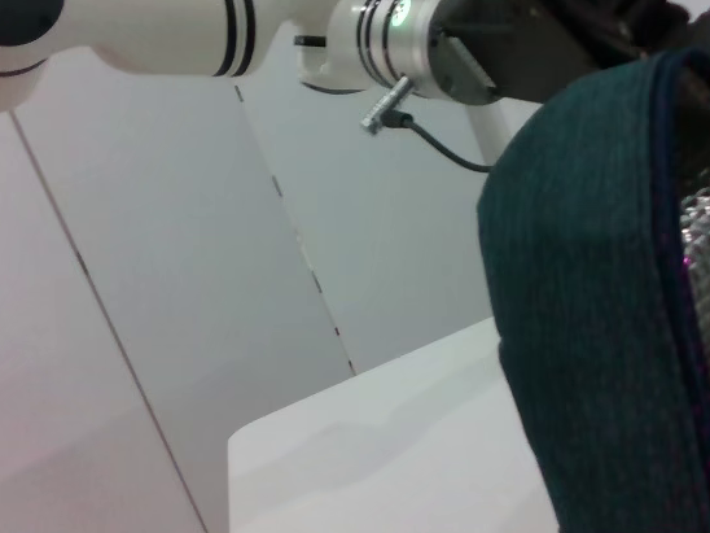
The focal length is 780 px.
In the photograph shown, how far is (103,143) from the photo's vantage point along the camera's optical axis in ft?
4.495

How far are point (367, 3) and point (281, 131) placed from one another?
0.950m

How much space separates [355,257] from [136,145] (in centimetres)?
42.8

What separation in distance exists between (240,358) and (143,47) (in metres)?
1.006

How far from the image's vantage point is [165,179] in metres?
1.383

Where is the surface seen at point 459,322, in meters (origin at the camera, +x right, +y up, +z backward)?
(0.188, -0.101, -1.411)

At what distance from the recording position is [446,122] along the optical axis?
1348mm

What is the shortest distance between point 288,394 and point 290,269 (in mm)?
227

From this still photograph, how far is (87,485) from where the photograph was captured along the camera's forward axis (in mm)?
1394

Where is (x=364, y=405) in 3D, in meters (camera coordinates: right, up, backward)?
(0.008, -0.113, -0.641)

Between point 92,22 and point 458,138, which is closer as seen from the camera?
point 92,22

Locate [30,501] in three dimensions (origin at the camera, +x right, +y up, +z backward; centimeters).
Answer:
(-56.2, -40.7, -138.9)

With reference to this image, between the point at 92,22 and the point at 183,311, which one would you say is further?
the point at 183,311

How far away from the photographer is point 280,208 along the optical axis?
54.94 inches

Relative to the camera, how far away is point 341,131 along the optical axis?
4.462 ft

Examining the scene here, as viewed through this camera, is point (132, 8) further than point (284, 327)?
No

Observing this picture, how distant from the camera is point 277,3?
476 mm

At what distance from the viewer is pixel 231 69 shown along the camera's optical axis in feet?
1.584

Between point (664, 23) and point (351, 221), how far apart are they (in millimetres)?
1102

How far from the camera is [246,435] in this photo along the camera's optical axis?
0.689m

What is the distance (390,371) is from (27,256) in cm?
89.6
